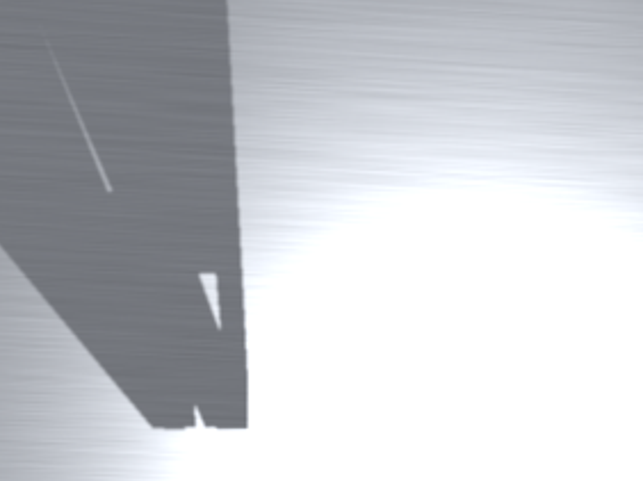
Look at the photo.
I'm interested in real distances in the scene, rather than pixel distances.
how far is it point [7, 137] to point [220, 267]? 0.023 m
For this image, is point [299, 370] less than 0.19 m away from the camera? yep
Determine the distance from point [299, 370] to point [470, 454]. 0.021 m
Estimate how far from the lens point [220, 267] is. 0.116 m
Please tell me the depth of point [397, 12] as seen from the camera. 0.107 m
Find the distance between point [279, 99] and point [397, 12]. 0.013 m
